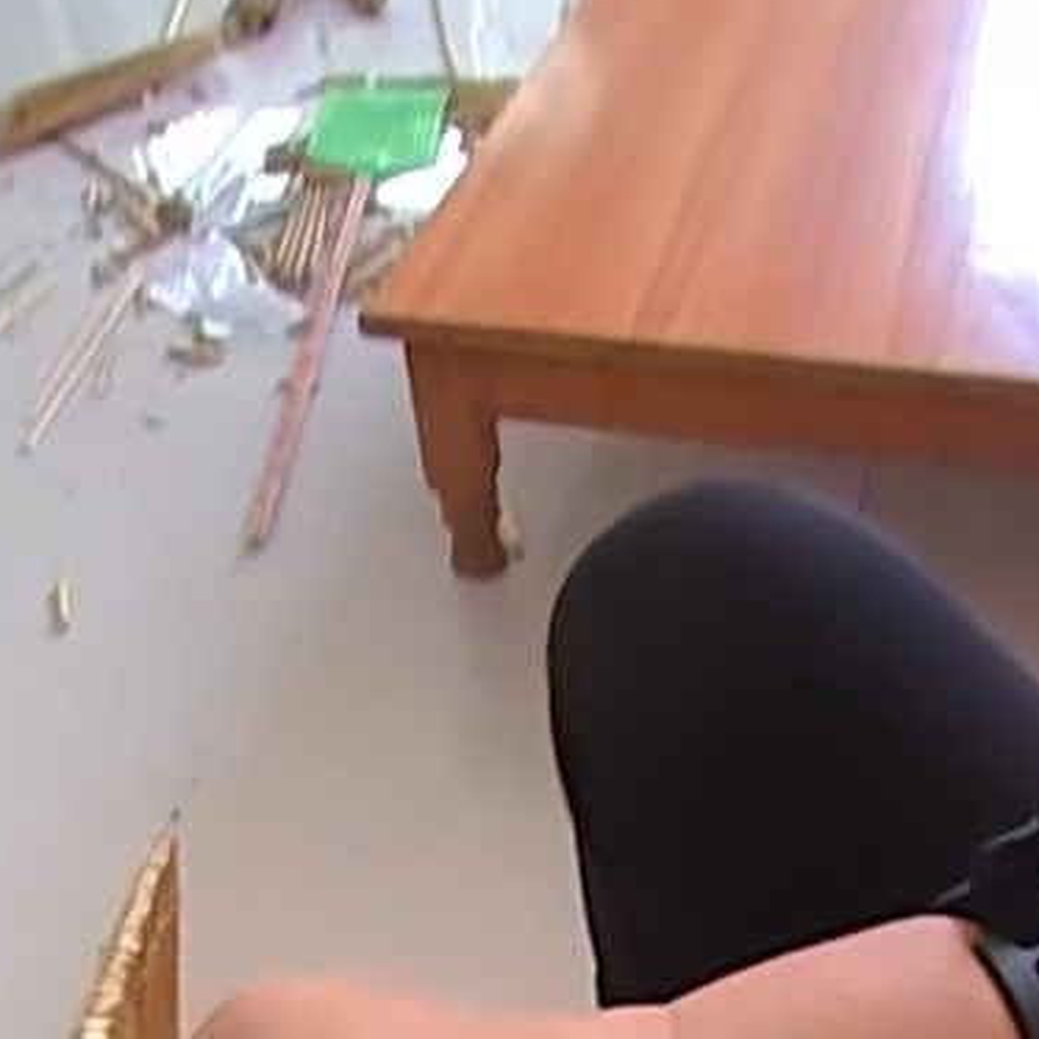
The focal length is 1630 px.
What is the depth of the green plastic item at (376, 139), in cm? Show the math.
Opposite edges: (308, 133), (444, 133)
Physical size ≈ 14.0 cm
Apparent size = 444 − 308 = 136 px
Depth = focal length × physical size ÷ apparent size = 1630 × 14.0 ÷ 136 = 167.8 cm
